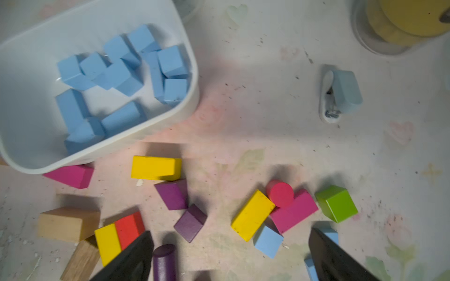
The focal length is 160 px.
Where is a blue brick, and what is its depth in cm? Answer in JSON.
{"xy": [71, 102], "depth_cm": 23.8}
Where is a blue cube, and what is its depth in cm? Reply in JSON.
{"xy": [74, 77], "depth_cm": 22.8}
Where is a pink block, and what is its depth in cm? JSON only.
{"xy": [288, 216], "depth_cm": 21.1}
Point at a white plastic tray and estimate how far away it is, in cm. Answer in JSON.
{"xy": [75, 32], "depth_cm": 21.8}
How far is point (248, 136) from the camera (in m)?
0.24
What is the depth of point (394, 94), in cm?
23.6
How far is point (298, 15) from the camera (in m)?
0.25
